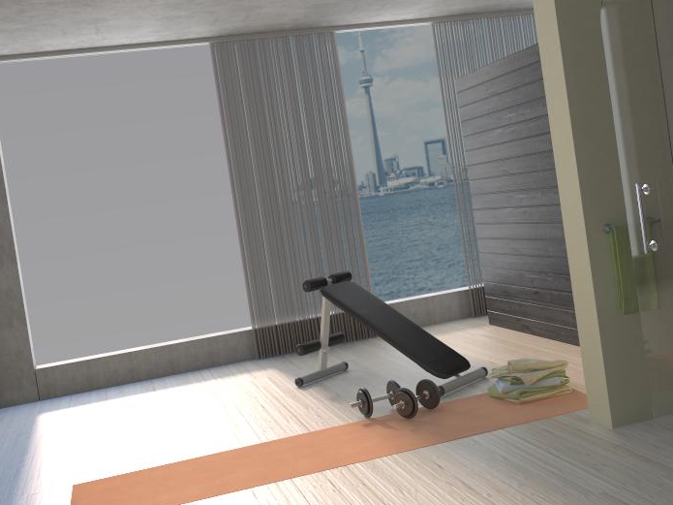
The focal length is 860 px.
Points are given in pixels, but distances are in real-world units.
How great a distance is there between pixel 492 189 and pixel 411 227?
30.2m

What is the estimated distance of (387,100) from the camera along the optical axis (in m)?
36.8

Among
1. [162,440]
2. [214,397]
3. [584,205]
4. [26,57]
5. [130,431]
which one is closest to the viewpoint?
[584,205]

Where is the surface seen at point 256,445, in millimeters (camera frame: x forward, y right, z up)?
(4774, -441, -1058)

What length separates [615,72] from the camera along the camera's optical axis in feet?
12.0

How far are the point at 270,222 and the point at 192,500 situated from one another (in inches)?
145

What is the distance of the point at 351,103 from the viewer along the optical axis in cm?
3724

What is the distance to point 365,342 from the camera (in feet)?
24.5

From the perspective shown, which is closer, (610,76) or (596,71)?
(610,76)

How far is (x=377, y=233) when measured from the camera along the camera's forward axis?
123 ft

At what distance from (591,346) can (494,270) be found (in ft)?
9.87

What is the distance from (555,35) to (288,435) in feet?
8.49

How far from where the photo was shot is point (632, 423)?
4157mm

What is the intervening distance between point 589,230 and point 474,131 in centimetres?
318

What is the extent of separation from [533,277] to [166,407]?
2874 millimetres

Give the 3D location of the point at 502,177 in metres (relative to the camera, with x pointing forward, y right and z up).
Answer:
(6.77, 1.31, 0.59)

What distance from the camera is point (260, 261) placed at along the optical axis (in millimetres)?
7389

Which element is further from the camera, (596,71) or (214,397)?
(214,397)

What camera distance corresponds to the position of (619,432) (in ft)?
13.3

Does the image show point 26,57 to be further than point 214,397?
Yes

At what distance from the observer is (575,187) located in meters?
4.08

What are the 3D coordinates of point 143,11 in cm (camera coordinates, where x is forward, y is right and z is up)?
(598, -135, 169)

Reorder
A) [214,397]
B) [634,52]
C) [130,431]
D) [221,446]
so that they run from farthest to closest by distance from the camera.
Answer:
1. [214,397]
2. [130,431]
3. [221,446]
4. [634,52]
